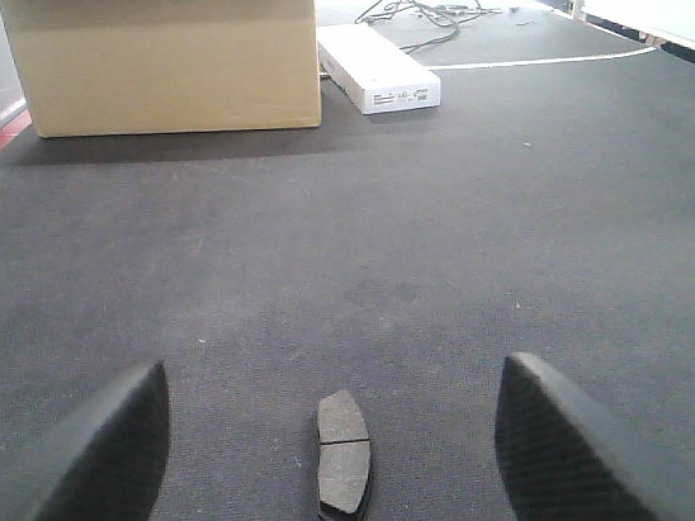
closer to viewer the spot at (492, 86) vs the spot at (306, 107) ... The spot at (306, 107).
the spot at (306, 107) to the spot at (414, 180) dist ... 27.5 cm.
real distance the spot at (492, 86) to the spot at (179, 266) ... 78.0 cm.
